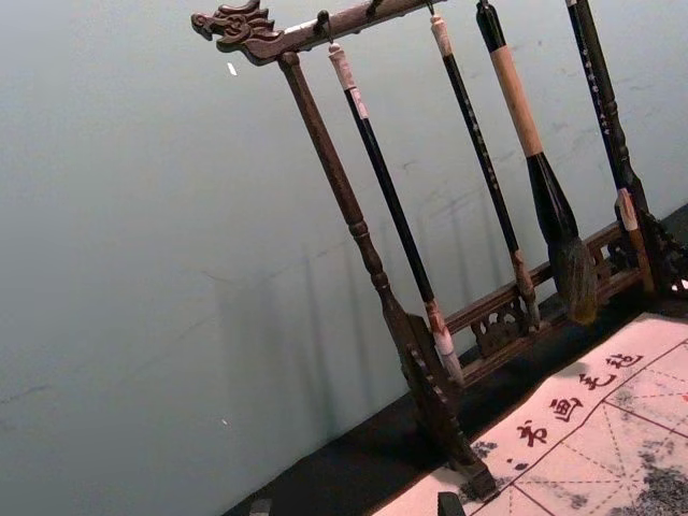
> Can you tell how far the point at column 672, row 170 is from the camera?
~19.8 inches
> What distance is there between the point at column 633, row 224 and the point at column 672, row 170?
~11.2 inches
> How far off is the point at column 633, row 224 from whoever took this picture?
~11.8 inches
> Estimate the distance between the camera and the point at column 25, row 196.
~12.7 inches
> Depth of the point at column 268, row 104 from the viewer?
~14.4 inches
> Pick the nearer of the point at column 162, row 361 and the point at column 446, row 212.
the point at column 162, row 361
